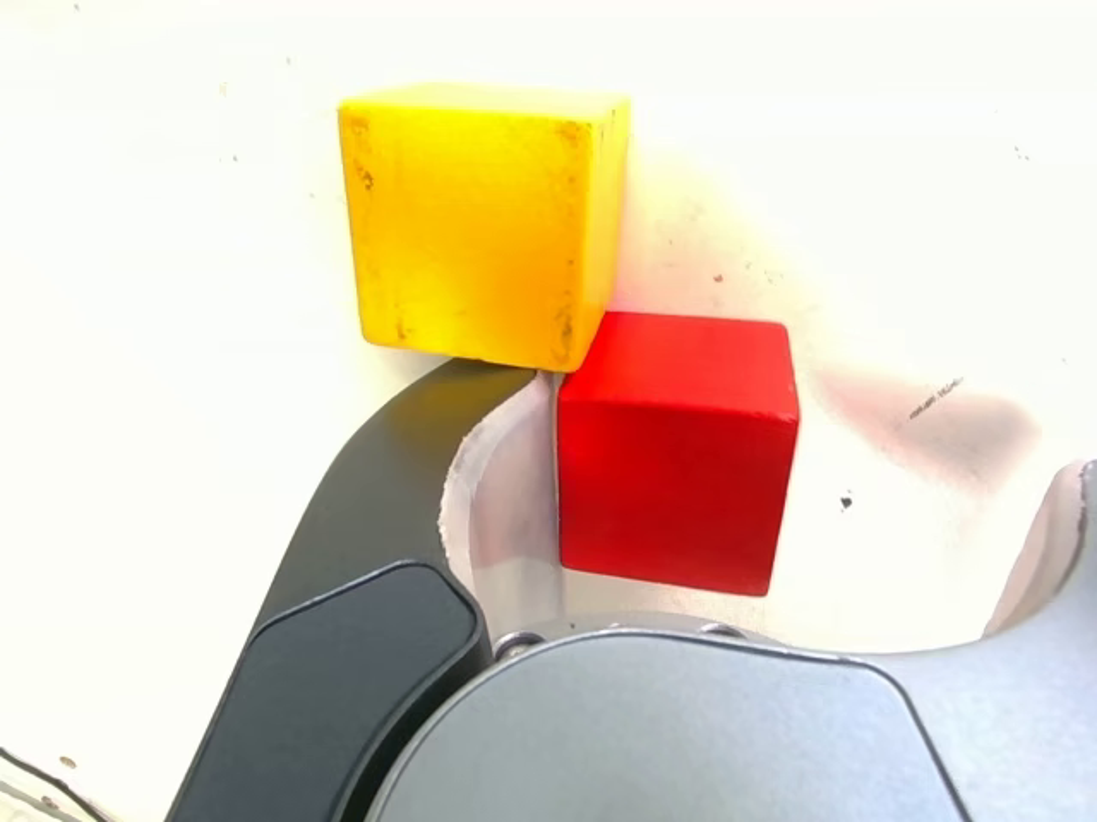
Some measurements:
Question: Taking x as the pixel column, increasing rightward, which object would argmax over x return: the red cube @ [679, 410] or the yellow cube @ [485, 192]?
Answer: the red cube

Question: Were the red cube @ [679, 410] and the yellow cube @ [485, 192] swapped, would the camera then see the yellow cube @ [485, 192] to the left or right of the red cube @ [679, 410]?
Answer: right

